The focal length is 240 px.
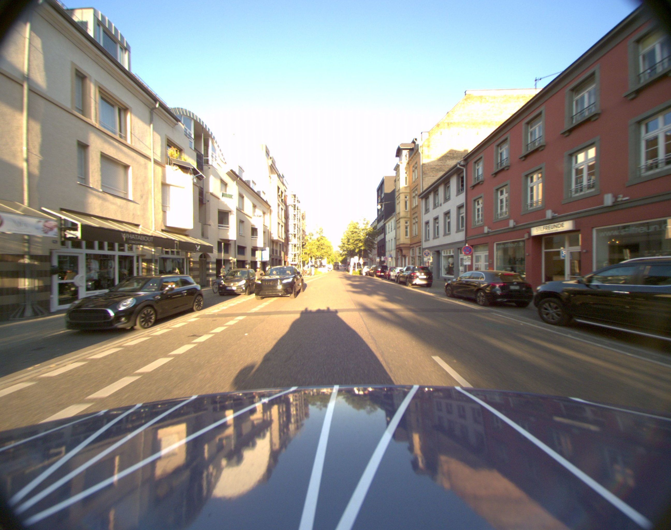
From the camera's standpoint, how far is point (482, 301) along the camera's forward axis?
9.45 meters

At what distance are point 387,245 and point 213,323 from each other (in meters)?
43.1

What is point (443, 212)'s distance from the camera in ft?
72.6

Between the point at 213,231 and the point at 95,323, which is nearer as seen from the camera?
the point at 95,323

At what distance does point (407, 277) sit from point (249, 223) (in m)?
18.6

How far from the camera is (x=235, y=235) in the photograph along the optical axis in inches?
824

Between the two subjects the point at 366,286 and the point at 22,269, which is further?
the point at 366,286

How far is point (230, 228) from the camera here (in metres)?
20.8

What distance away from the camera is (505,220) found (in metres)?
14.0

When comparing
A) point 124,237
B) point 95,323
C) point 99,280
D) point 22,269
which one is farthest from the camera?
point 99,280

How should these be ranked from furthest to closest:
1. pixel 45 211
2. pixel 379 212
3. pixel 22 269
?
1. pixel 379 212
2. pixel 45 211
3. pixel 22 269

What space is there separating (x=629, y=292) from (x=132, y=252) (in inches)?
691

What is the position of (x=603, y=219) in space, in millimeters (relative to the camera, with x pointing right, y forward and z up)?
(10026, 8875, 1795)

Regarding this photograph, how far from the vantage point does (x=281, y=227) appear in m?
38.7

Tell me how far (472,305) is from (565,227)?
5.24 metres

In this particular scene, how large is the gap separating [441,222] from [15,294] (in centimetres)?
2560

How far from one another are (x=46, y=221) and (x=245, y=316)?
7.53 m

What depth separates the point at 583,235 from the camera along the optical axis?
9.56 m

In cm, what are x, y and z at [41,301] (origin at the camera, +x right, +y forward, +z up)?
(-983, 785, -113)

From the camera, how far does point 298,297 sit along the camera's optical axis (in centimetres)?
1259

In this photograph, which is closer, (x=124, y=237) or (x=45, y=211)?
(x=45, y=211)

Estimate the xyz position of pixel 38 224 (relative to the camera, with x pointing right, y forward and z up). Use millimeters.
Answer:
(-8544, 6754, 1240)

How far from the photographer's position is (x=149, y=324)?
6.54 metres
